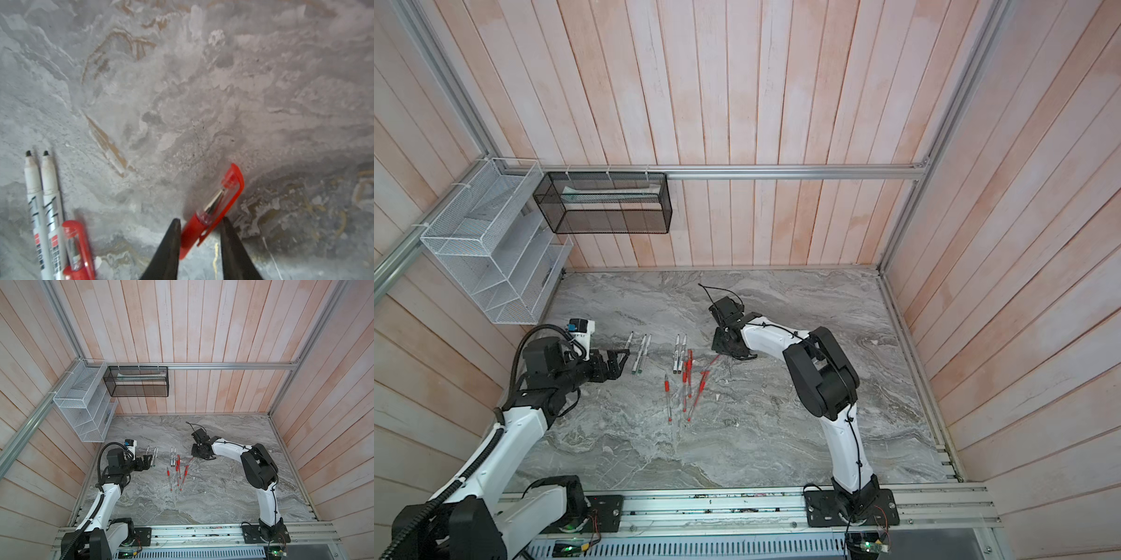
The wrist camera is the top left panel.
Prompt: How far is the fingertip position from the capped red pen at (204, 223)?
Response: 0.4 centimeters

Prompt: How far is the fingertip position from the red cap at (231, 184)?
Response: 3.1 centimeters

